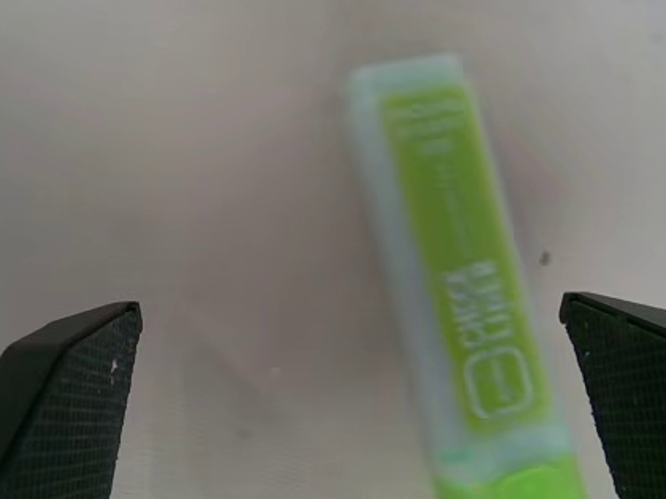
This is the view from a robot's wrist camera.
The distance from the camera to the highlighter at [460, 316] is 12 centimetres.
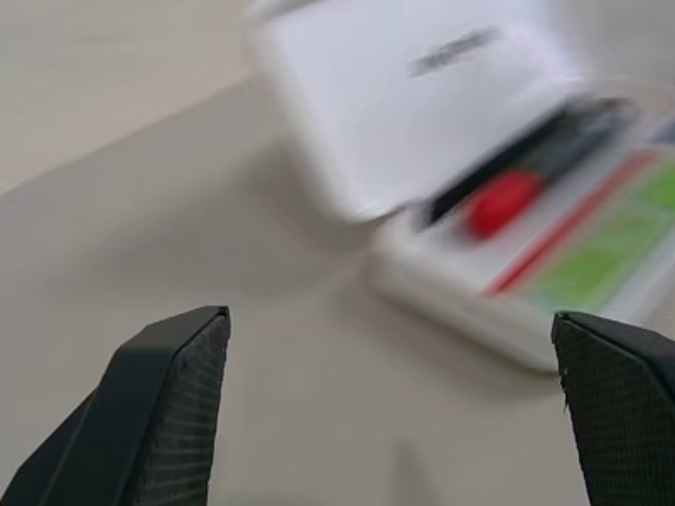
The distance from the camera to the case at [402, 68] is 27 centimetres.
